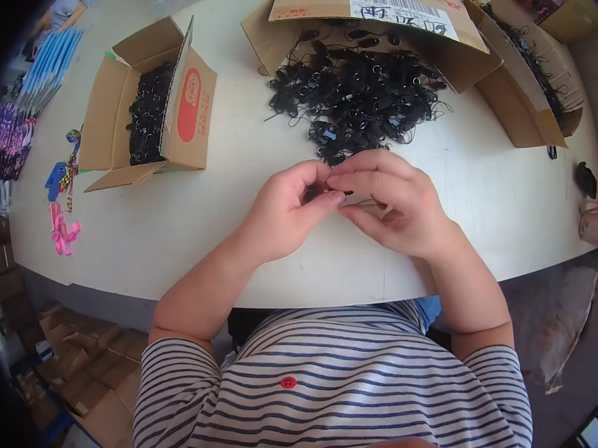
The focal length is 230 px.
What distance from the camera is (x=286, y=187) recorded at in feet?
0.660

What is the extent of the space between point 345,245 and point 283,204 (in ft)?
0.376

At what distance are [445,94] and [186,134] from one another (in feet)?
1.096

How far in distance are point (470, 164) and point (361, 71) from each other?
19.0 cm

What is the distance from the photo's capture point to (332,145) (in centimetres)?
25.5

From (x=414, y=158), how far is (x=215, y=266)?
26.1 centimetres

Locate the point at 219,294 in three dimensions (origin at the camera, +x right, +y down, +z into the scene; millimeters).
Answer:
(-87, 75, 231)

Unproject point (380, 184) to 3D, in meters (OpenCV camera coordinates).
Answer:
(0.059, -0.030, 0.161)

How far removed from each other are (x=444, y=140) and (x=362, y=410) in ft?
1.068

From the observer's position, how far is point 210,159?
283 millimetres

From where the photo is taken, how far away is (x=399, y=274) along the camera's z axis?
0.274m

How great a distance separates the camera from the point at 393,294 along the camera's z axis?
279 mm

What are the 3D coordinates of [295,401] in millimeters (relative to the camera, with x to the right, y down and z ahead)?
(-8, 150, 153)

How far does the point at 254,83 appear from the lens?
0.265 meters

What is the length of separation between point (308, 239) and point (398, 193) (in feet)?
0.481

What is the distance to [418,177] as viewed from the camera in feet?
0.533

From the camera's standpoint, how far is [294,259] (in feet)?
0.953

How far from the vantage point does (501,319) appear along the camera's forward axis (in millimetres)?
199
